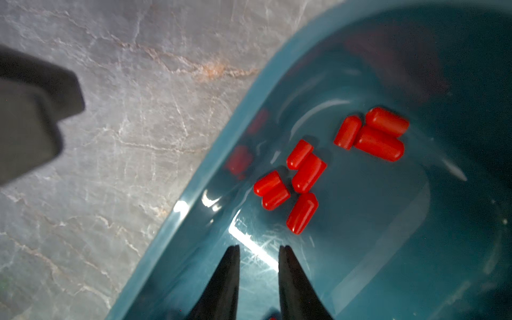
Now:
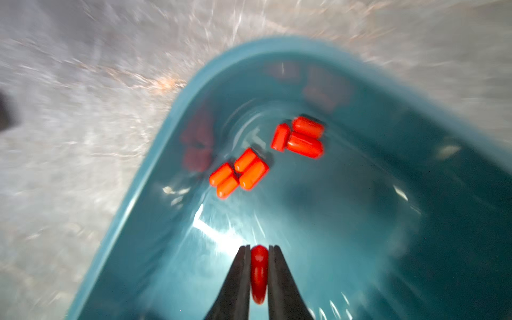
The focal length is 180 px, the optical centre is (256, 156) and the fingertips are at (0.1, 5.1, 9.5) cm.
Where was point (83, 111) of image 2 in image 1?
[118, 95]
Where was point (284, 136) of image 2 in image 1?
[353, 130]
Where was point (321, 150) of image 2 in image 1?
[401, 153]
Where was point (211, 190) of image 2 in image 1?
[253, 196]
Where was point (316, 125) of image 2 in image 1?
[398, 120]
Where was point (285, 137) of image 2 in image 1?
[355, 132]
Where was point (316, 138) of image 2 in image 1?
[396, 136]
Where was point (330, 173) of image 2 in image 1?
[407, 180]
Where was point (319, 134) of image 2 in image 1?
[400, 132]
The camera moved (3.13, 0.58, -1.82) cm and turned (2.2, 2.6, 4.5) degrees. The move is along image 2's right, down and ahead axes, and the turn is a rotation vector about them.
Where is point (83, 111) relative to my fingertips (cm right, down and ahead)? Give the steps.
In image 1: (118, 95)
Lens distortion: small
Corrected for the turn = (118, 95) rotated by (-2.2, -2.6, -4.5) degrees = (102, 112)
Parallax in x = 102 − 83 = 19 px
Pixels from centre = 102 − 256 = -154 px
Depth = (focal length × move right − pixels from centre × move ahead) / parallax = (180 × 3.13 − (-154) × (-1.82)) / 19 = (563.4 − 280.28) / 19 = 283.12 / 19 = 14.9 cm
Right of the camera ≈ -14.4 cm
Down from the camera ≈ -3.5 cm
From the fingertips = (right, down, depth) − fingertips = (-14.4, -3.5, 14.9) − (0.1, 5.1, 9.5) = (-14.5, -8.6, 5.4) cm
Is that point where the fingertips would close? no
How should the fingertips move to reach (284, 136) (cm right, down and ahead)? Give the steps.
In image 1: (353, 130)
Lens distortion: small
Corrected for the turn = (353, 130) rotated by (-2.2, -2.6, -4.5) degrees = (340, 131)
Parallax in x = 340 − 284 = 56 px
Pixels from centre = 340 − 256 = 84 px
Depth = (focal length × move right − pixels from centre × move ahead) / parallax = (180 × 3.13 − 84 × (-1.82)) / 56 = (563.4 − (-152.88)) / 56 = 716.28 / 56 = 12.8 cm
Right of the camera = (x − centre x) × depth / focal length = (284 − 256) × 12.8 / 180 = 2.0 cm
Down from the camera = (y − centre y) × depth / focal length = (136 − 156) × 12.8 / 180 = -1.4 cm
From the fingertips = (right, down, depth) − fingertips = (2.0, -1.4, 12.8) − (0.1, 5.1, 9.5) = (1.9, -6.5, 3.3) cm
Is that point where the fingertips would close? no
